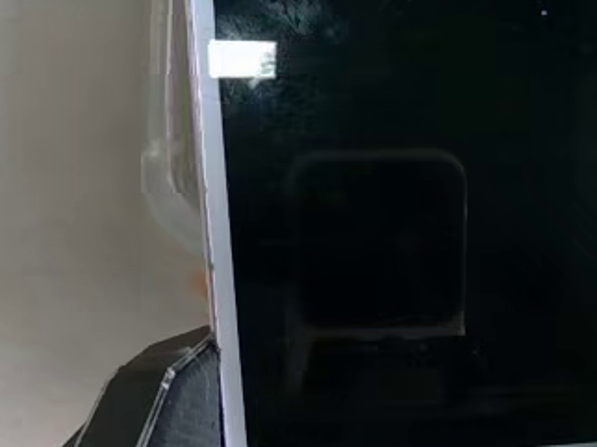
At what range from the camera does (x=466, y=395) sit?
0.09 m

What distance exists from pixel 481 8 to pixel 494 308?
0.117 feet

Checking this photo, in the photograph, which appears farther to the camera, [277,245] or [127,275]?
[127,275]

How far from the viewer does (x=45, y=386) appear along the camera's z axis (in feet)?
0.37

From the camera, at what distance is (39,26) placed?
111 mm

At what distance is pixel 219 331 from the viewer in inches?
3.47

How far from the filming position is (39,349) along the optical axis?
11.3 cm

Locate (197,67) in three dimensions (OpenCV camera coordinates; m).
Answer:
(-0.012, -0.018, 0.089)

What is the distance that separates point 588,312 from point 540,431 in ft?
0.05

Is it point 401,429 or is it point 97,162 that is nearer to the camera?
point 401,429

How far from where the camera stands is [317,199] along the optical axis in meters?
0.09

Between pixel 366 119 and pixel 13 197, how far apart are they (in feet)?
0.18

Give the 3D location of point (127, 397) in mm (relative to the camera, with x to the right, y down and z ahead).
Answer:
(-18, 18, 77)

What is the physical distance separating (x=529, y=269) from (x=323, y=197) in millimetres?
26

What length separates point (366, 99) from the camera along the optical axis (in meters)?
0.09

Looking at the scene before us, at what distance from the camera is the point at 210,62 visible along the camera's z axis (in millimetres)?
89

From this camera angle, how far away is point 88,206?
111mm

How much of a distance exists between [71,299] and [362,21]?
60 mm

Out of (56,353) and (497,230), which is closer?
(497,230)

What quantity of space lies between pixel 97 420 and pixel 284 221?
31 mm

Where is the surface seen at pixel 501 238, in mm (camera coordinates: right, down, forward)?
(24, 2, 86)
